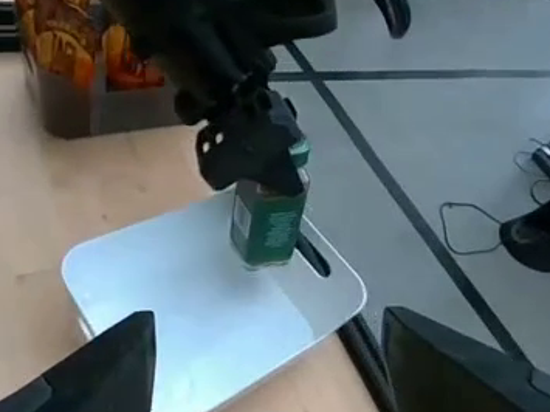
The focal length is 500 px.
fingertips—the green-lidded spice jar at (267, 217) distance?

Approximately 24.9 centimeters.

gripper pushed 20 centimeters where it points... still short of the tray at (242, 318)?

Yep.

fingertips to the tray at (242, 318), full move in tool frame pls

Right 1.1 centimeters; down 14.6 centimeters; forward 27.2 centimeters.

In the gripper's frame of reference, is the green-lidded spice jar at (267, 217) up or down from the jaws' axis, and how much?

Down 5.0 centimeters.

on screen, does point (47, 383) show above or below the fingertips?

Below.

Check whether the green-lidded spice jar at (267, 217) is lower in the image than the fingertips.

Nope.

